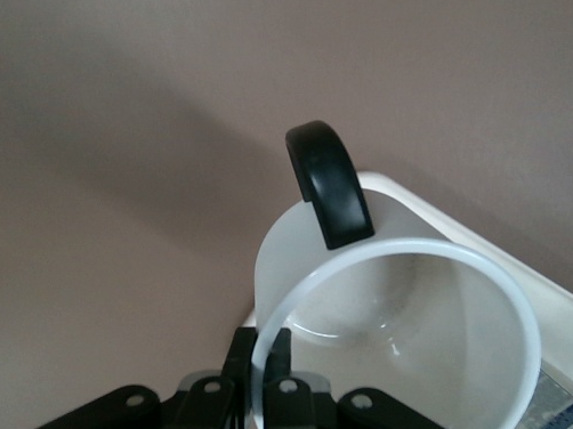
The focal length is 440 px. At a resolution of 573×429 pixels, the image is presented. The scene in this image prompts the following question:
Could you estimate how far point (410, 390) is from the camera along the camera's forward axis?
0.194 m

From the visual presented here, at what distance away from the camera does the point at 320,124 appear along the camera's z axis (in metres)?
0.151

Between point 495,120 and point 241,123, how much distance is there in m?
0.207

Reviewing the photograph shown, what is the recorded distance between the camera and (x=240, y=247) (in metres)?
0.383

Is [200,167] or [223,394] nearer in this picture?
[223,394]

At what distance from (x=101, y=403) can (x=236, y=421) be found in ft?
0.122

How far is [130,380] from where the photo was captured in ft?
1.358

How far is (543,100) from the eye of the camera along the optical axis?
35.0cm

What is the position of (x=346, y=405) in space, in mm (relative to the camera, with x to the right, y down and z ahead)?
(15, 47, 111)

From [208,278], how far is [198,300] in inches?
0.89

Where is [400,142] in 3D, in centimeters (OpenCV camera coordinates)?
(9.3, -5.9, 36.0)

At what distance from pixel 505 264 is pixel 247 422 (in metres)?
0.311

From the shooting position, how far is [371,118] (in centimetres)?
35.7

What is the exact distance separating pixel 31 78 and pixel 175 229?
0.561ft

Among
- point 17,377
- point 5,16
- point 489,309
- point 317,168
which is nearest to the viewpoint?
point 317,168

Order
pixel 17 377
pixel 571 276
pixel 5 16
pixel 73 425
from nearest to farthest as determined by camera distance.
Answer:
pixel 73 425, pixel 5 16, pixel 571 276, pixel 17 377

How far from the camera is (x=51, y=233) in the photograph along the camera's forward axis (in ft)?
1.267

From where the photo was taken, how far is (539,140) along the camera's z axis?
1.169 feet

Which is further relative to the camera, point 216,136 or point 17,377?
point 17,377

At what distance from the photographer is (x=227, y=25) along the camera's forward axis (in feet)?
1.134

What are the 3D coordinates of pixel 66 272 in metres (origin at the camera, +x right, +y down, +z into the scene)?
(-0.195, 0.051, 0.393)

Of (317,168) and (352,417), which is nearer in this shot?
(352,417)

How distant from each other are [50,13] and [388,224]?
1.118ft
